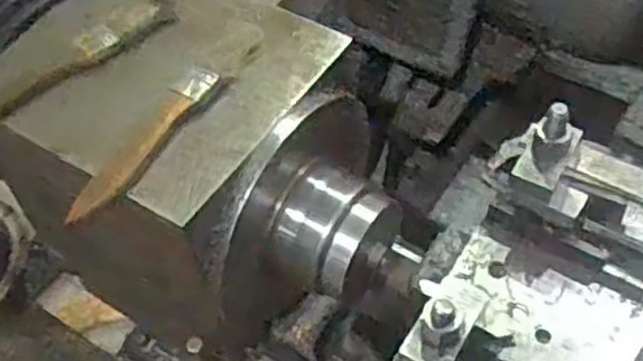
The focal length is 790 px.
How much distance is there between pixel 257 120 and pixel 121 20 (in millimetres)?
117

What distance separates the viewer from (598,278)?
1.540 ft

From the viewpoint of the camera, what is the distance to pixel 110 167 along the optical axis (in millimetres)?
396

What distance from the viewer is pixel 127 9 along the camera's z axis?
479 mm

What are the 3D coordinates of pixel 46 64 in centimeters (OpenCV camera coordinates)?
(-15.8, -6.7, 45.3)

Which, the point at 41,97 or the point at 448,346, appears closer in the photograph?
the point at 448,346

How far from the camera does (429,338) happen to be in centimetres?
39.9

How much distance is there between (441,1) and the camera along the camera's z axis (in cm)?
61.1

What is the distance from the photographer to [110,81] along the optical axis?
44.3 centimetres

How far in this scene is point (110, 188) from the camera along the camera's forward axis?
1.289 ft

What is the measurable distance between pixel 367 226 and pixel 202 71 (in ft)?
0.414

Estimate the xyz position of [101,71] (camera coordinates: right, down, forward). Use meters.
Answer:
(-0.126, -0.063, 0.449)

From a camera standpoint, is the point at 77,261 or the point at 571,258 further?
the point at 77,261

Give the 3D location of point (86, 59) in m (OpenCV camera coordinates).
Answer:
(-0.136, -0.070, 0.455)

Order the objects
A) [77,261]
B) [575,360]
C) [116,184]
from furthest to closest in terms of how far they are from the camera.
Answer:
[77,261] > [575,360] > [116,184]

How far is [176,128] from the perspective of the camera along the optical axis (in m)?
0.419

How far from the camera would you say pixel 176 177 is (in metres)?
0.403

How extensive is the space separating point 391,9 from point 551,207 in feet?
0.846

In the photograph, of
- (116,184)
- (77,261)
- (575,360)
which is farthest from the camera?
(77,261)

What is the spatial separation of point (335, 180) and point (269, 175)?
0.048 metres

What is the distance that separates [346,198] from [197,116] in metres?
0.095

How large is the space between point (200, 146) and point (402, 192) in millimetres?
394
